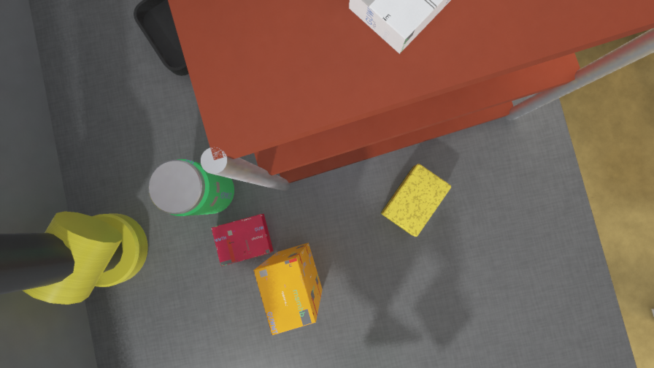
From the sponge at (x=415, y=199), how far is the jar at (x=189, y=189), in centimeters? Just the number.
35.2
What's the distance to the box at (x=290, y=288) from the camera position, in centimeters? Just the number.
44.2
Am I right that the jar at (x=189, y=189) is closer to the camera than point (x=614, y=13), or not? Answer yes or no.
No
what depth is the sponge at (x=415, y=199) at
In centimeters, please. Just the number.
57.2
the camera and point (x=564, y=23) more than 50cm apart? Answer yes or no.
No
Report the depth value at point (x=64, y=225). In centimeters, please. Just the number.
48.7
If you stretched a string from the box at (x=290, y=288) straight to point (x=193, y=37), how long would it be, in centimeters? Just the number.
30.7
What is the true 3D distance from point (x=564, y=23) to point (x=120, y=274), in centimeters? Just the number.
68.5
